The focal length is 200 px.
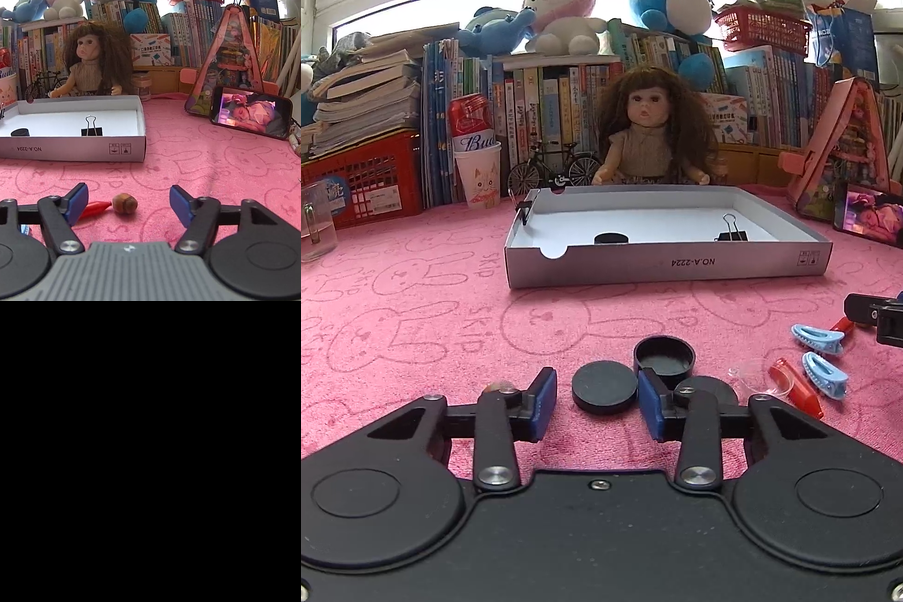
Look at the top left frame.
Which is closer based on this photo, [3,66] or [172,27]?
[3,66]

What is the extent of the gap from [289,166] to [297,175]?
2.5cm

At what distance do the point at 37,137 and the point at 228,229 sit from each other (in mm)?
237

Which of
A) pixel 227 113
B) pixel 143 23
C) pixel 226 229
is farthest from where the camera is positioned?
pixel 143 23

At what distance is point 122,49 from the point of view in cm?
44.9

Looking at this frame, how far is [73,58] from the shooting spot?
477 mm

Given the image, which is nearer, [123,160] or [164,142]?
[123,160]

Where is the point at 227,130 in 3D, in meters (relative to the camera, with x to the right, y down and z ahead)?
(0.149, -0.036, 0.376)

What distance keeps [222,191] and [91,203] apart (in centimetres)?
13.7

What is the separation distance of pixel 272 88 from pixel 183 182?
1.076ft

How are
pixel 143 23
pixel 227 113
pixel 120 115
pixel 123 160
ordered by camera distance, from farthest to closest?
pixel 143 23 → pixel 120 115 → pixel 227 113 → pixel 123 160

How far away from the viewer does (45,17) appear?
0.49 m

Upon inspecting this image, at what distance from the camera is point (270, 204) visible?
18.8 centimetres

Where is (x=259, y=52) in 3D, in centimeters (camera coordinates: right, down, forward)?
(36.5, -31.0, 54.6)

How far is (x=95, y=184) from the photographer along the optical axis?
21.6 centimetres

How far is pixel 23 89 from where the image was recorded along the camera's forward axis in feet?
1.79

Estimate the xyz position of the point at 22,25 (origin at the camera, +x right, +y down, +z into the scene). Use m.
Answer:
(-0.395, -0.392, 0.461)

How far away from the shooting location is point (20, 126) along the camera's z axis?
0.35m

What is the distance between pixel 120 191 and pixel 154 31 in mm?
555

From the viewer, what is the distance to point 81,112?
43.5 cm

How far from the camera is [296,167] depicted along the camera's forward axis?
0.26 meters

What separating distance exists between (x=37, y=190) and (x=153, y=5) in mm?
630

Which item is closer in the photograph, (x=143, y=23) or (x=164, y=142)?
(x=164, y=142)
